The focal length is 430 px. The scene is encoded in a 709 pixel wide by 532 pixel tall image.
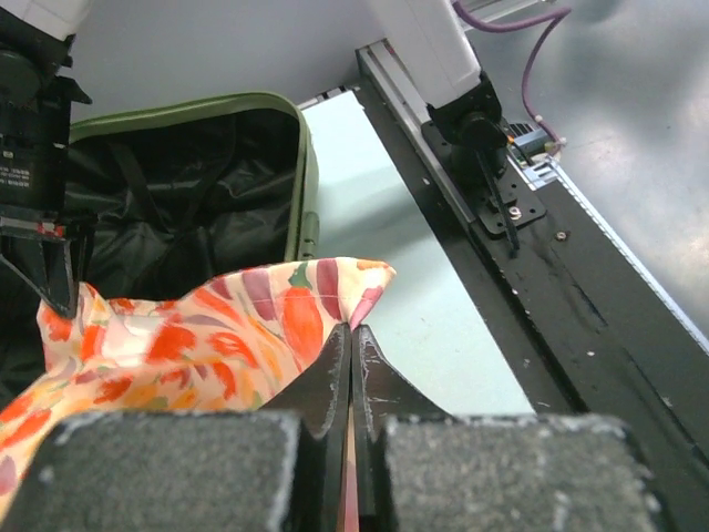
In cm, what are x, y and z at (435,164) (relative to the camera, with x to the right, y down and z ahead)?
(9.9, -13.3, 54.9)

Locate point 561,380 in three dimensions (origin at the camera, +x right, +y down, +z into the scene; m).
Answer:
(0.191, 0.105, 0.405)

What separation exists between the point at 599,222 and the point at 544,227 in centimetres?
5.8

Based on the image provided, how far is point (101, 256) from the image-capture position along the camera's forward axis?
563mm

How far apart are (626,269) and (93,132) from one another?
65.3cm

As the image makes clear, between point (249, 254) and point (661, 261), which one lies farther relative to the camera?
point (249, 254)

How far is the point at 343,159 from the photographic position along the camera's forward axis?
587 millimetres

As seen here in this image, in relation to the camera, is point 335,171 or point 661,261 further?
point 335,171

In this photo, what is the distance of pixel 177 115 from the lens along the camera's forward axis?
0.531 metres

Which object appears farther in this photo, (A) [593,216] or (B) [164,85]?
(B) [164,85]

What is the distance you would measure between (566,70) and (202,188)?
0.511 m

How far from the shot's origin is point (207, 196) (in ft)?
1.802

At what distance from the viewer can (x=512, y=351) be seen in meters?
0.426

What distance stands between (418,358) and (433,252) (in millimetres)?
126

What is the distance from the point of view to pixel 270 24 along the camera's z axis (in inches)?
24.20

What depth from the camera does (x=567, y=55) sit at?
1.947 ft

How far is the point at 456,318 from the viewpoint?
452 millimetres

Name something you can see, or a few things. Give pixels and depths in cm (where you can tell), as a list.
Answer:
- cloth (222, 333)
- luggage (302, 177): 43.5 cm
